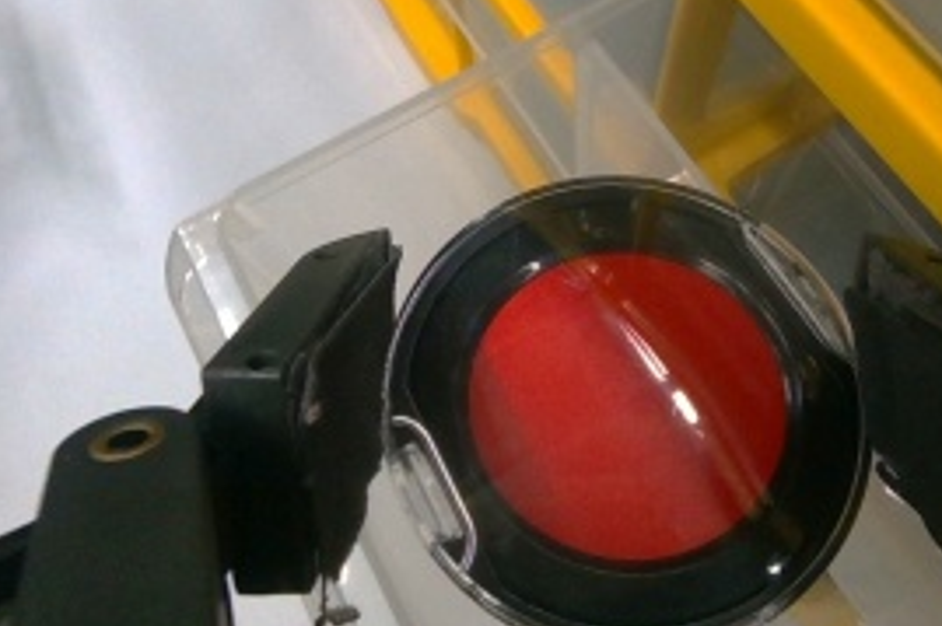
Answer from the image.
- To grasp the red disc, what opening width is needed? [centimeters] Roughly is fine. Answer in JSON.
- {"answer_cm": 3}
